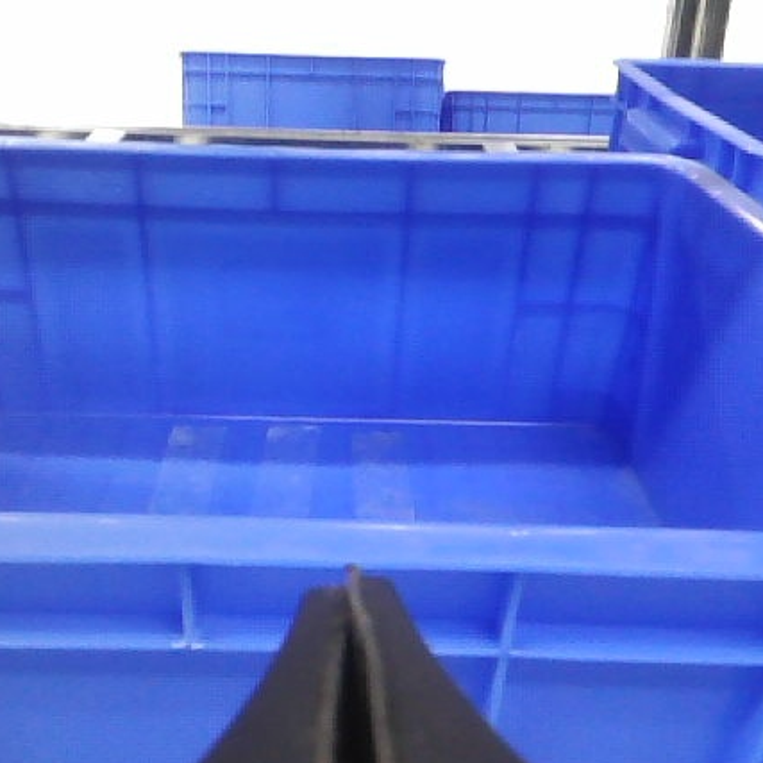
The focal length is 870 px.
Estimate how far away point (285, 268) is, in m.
0.454
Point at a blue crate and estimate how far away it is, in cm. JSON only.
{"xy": [259, 90], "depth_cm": 123.0}
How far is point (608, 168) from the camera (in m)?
0.429
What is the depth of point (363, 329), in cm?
47.1
